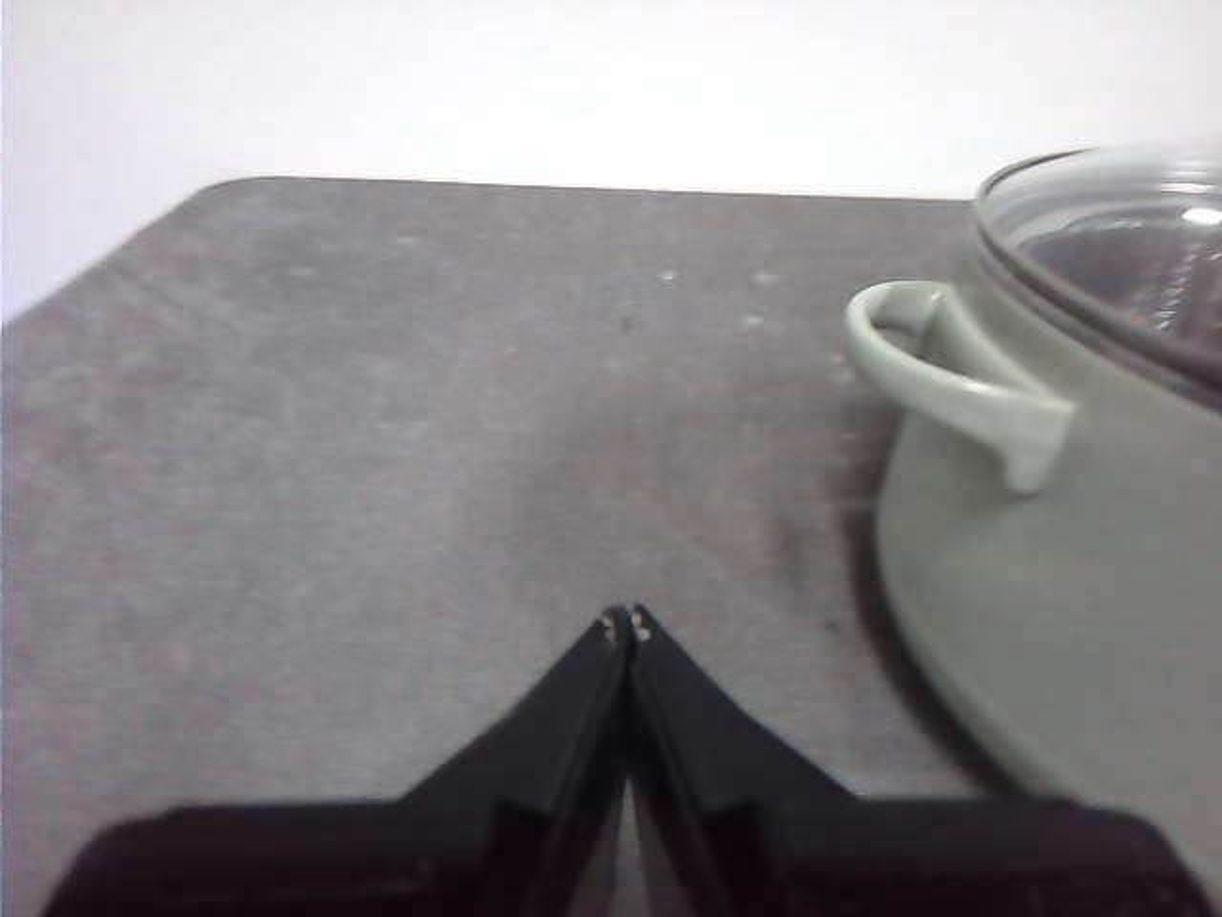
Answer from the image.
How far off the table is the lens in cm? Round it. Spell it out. Twenty-two centimetres
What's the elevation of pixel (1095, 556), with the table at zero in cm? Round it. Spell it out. Nine centimetres
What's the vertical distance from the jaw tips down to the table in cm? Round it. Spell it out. Twelve centimetres
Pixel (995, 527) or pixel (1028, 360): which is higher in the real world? Pixel (1028, 360)
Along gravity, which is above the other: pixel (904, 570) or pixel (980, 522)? Pixel (980, 522)
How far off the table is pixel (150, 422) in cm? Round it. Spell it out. Zero centimetres
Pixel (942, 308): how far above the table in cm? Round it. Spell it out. Twelve centimetres
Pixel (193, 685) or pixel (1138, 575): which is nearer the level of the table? Pixel (193, 685)
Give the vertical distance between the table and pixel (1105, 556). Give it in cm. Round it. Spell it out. Ten centimetres
